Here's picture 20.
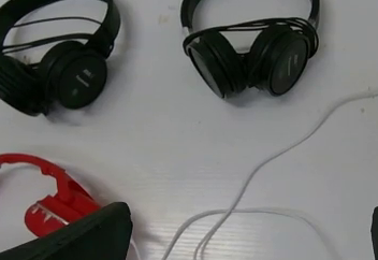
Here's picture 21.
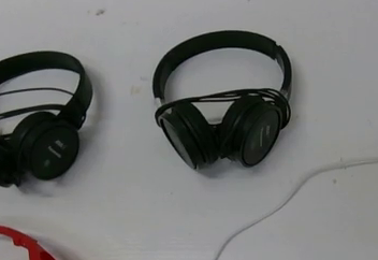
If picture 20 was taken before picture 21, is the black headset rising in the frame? No.
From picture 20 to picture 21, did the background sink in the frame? Yes.
